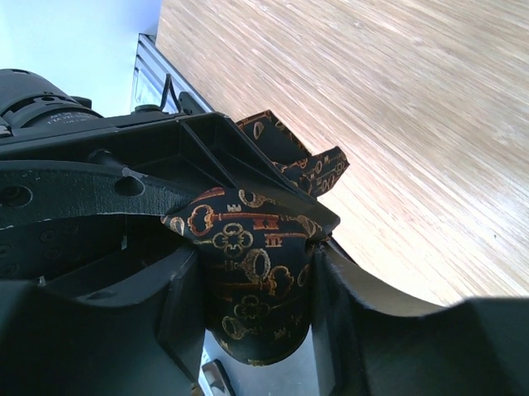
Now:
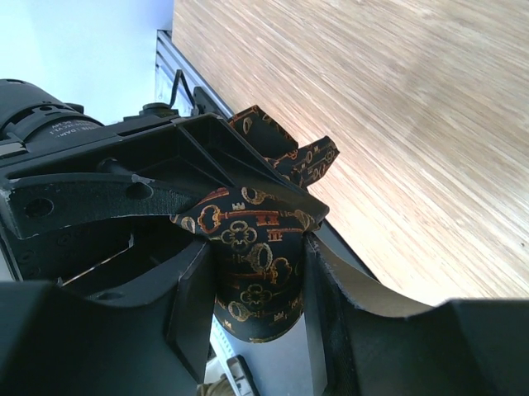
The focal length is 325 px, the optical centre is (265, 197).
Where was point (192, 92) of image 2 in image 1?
[177, 97]
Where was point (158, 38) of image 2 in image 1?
[139, 41]
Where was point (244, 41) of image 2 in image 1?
[238, 51]
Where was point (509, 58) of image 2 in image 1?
[486, 83]
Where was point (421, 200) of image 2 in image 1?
[408, 200]
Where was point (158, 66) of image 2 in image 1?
[137, 69]
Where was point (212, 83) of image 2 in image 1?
[200, 89]
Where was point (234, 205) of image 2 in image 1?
moved
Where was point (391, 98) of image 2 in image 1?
[383, 111]
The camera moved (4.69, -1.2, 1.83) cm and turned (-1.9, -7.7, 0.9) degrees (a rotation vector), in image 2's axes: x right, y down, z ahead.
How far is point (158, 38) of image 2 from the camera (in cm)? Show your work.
In image 1: (139, 41)
Lens distortion: small
Without the rotation = (139, 41) rotated by (1.9, 7.7, -0.9) degrees = (183, 36)
Parallax in x = 183 - 158 = 25 px
Pixels from centre = 183 - 265 = -82 px
Depth = (focal length * move right - pixels from centre * move ahead) / parallax = (325 * 4.69 - (-82) * 1.83) / 25 = (1524.25 - (-150.06)) / 25 = 1674.31 / 25 = 67.0 cm
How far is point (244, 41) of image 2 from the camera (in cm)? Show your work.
In image 1: (238, 51)
Lens distortion: small
Without the rotation = (238, 51) rotated by (1.9, 7.7, -0.9) degrees = (279, 38)
Parallax in x = 279 - 244 = 35 px
Pixels from centre = 279 - 265 = 14 px
Depth = (focal length * move right - pixels from centre * move ahead) / parallax = (325 * 4.69 - 14 * 1.83) / 35 = (1524.25 - 25.62) / 35 = 1498.63 / 35 = 42.8 cm
